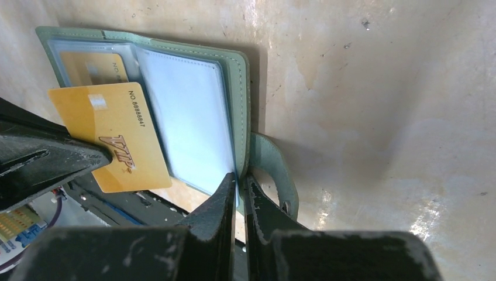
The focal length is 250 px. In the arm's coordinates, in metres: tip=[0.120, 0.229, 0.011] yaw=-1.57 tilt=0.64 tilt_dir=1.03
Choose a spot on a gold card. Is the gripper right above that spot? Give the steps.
Gold card: pixel (104, 112)
Going straight down, the gripper lands at: (243, 175)
Offset right in the image ~ -0.085 m
Offset up in the image ~ 0.029 m
Image right, in the arm's axes = (cos(yaw), sin(yaw)) = (cos(-1.57), sin(-1.57)) = (0.001, -1.000)
Image up, in the arm's axes = (-sin(yaw), cos(yaw)) = (1.000, 0.001)
Move = offset right * image right + offset up * image up = -0.085 * (0.001, -1.000) + 0.029 * (1.000, 0.001) = (0.029, 0.085) m
New position = tip + move = (0.120, 0.229) + (0.029, 0.085) = (0.149, 0.314) m
Length of the move = sqrt(0.029**2 + 0.085**2) = 0.090 m
Lined up (within 0.02 m)? 0.090 >= 0.02, so no
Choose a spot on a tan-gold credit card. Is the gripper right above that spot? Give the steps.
Tan-gold credit card: pixel (93, 68)
Going straight down, the gripper lands at: (243, 175)
Offset right in the image ~ -0.098 m
Offset up in the image ~ 0.053 m
Image right, in the arm's axes = (cos(yaw), sin(yaw)) = (cos(-1.57), sin(-1.57)) = (0.001, -1.000)
Image up, in the arm's axes = (-sin(yaw), cos(yaw)) = (1.000, 0.001)
Move = offset right * image right + offset up * image up = -0.098 * (0.001, -1.000) + 0.053 * (1.000, 0.001) = (0.053, 0.098) m
New position = tip + move = (0.120, 0.229) + (0.053, 0.098) = (0.173, 0.327) m
Length of the move = sqrt(0.053**2 + 0.098**2) = 0.111 m
Lined up (within 0.02 m)? 0.111 >= 0.02, so no
